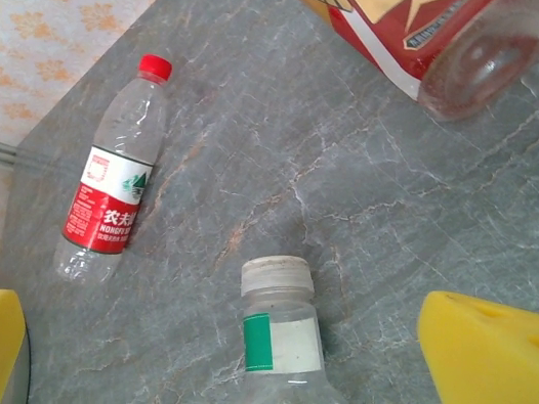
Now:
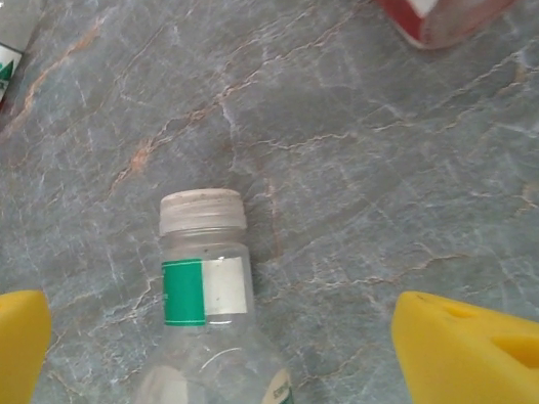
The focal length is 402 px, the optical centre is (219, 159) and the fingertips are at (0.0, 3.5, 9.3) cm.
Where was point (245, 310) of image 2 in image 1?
[312, 362]
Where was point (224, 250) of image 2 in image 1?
[289, 306]
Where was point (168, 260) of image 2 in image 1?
[246, 316]
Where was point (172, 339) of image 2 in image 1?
[250, 383]
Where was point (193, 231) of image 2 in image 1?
[262, 290]
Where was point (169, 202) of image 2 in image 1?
[246, 268]
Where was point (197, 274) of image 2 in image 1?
[266, 326]
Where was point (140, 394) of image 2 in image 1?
out of view
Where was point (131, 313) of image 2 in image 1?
[233, 374]
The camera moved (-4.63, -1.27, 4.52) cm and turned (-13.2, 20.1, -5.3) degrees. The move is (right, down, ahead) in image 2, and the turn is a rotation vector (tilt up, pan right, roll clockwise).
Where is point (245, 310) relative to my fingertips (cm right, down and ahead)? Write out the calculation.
Match in image 1: (312, 362)
Lens distortion: small
Corrected for the turn = (312, 362) rotated by (13.2, -20.1, 5.3) degrees = (154, 255)
Shift in x = 154 - 245 = -91 px
Pixels from centre = 154 - 219 = -65 px
Depth = (focal length * move right - pixels from centre * move ahead) / shift = (402 * (-4.63) - (-65) * 4.52) / (-91) = (-1861.26 - (-293.8)) / (-91) = -1567.46 / (-91) = 17.2 cm
Right of the camera = (x - centre x) * depth / focal length = (245 - 219) * 17.2 / 402 = 1.1 cm
Down from the camera = (y - centre y) * depth / focal length = (310 - 159) * 17.2 / 402 = 6.5 cm
Offset = (right, down, depth) - fingertips = (1.1, 6.5, 17.2) - (0.0, 3.5, 9.3) = (1.1, 3.0, 7.9) cm
Would the fingertips close on that exact spot? no
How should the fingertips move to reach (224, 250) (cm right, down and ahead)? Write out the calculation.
Match in image 1: (289, 306)
Lens distortion: small
Corrected for the turn = (289, 306) rotated by (13.2, -20.1, 5.3) degrees = (137, 206)
Shift in x = 137 - 224 = -87 px
Pixels from centre = 137 - 219 = -82 px
Depth = (focal length * move right - pixels from centre * move ahead) / shift = (402 * (-4.63) - (-82) * 4.52) / (-87) = (-1861.26 - (-370.64)) / (-87) = -1490.62 / (-87) = 17.1 cm
Right of the camera = (x - centre x) * depth / focal length = (224 - 219) * 17.1 / 402 = 0.2 cm
Down from the camera = (y - centre y) * depth / focal length = (250 - 159) * 17.1 / 402 = 3.9 cm
Offset = (right, down, depth) - fingertips = (0.2, 3.9, 17.1) - (0.0, 3.5, 9.3) = (0.2, 0.4, 7.8) cm
Would the fingertips close on that exact spot? no
